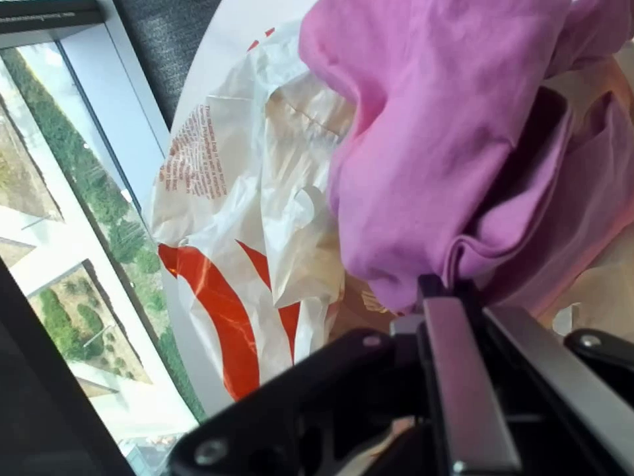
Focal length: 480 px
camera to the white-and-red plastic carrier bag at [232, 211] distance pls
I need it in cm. Roughly 36.6 cm
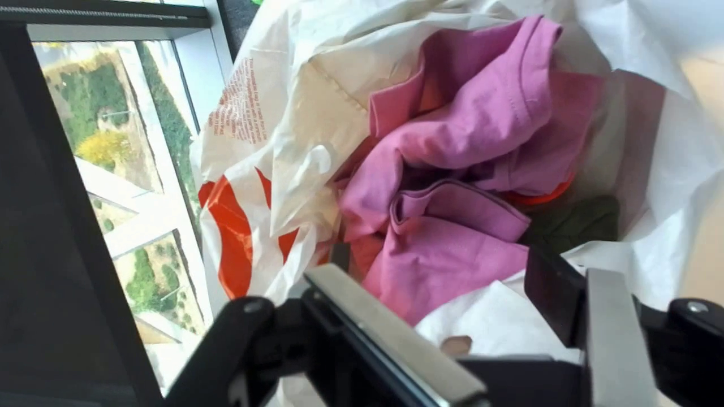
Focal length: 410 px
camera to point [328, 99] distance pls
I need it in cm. Roughly 25.3 cm
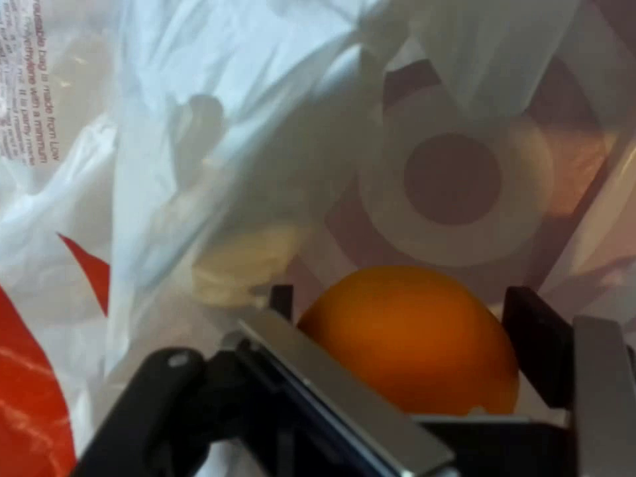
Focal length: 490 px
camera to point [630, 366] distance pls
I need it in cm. Roughly 10.8 cm
